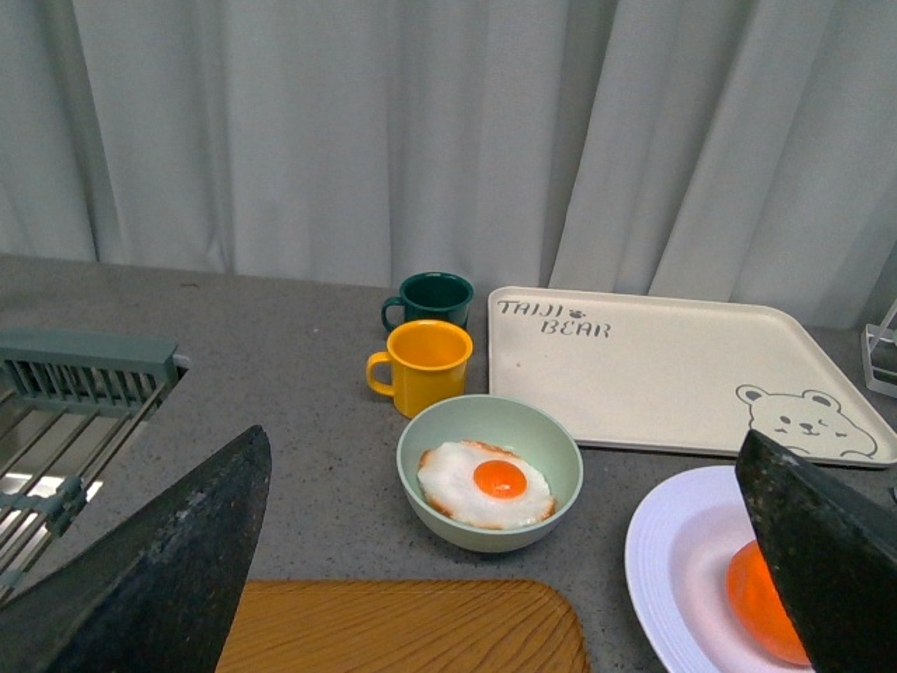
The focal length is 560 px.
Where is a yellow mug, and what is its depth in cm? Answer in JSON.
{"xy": [428, 354], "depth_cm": 54.1}
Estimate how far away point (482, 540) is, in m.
0.37
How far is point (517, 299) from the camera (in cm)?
71.6
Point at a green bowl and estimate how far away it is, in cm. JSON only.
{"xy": [502, 421], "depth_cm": 46.5}
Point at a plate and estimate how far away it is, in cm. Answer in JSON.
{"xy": [665, 375], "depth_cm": 60.1}
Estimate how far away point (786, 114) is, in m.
0.57
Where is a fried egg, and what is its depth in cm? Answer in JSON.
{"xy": [481, 484], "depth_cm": 42.5}
